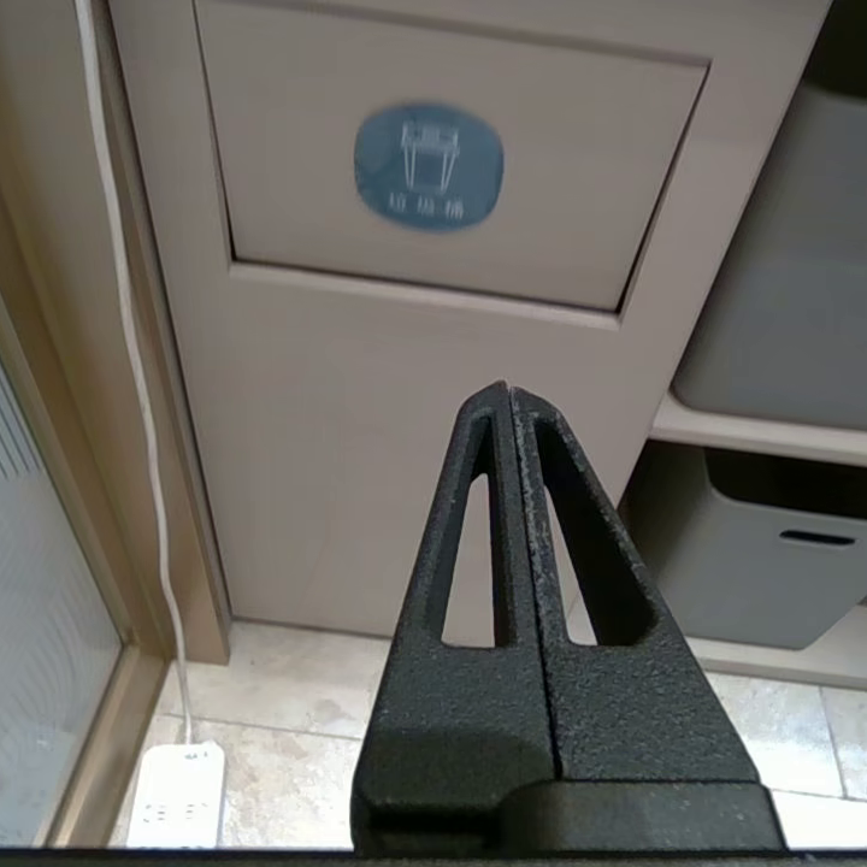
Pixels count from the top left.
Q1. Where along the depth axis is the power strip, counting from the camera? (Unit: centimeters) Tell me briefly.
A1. From the viewpoint of this photo, the power strip is 86.4 cm away.

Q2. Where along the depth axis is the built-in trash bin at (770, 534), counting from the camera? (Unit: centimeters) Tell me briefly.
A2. From the viewpoint of this photo, the built-in trash bin at (770, 534) is 82.1 cm away.

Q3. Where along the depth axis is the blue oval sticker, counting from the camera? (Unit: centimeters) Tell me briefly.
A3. From the viewpoint of this photo, the blue oval sticker is 51.4 cm away.

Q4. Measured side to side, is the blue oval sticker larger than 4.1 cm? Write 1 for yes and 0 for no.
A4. 1

